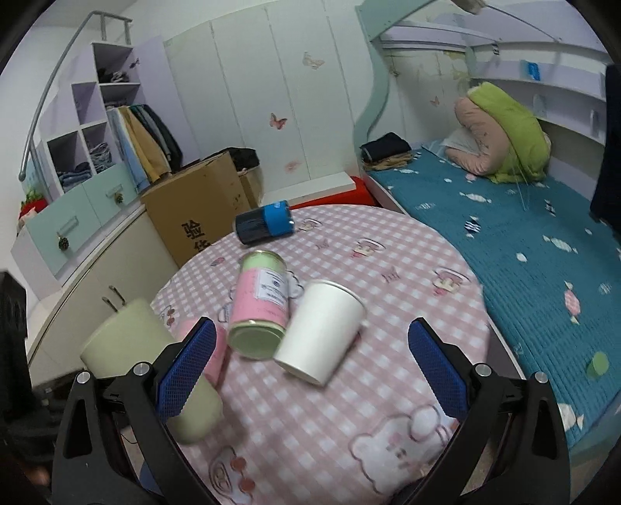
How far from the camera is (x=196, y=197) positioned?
1.004 metres

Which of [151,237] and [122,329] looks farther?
[151,237]

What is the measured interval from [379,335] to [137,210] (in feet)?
4.208

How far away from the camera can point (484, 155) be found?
3.232 feet

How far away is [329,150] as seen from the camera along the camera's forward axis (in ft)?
5.360

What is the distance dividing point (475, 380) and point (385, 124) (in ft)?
6.022

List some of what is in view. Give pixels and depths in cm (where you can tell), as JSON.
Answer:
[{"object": "white cup", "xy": [320, 330], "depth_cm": 20.6}, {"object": "blue-and-black can", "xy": [264, 222], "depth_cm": 44.7}, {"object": "cardboard box", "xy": [194, 210], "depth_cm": 103.9}, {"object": "pink-and-green can", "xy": [260, 307], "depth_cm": 23.9}, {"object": "pink checked table", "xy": [388, 272], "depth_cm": 32.0}, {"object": "pink cup", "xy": [216, 360]}]

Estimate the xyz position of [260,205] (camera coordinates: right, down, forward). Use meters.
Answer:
(-0.331, -0.316, 1.563)

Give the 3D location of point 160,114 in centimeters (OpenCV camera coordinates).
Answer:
(-106.5, -97.7, 124.5)

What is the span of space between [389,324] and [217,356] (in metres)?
0.197

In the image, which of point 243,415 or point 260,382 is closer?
point 243,415

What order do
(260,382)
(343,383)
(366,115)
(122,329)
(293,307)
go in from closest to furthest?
(122,329)
(343,383)
(260,382)
(293,307)
(366,115)

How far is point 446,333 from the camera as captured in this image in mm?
217

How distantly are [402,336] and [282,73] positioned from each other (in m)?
1.704

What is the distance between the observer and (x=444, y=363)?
0.237 feet

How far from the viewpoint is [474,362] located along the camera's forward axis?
177 millimetres

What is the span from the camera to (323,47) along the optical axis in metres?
1.192

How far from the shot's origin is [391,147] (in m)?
1.377
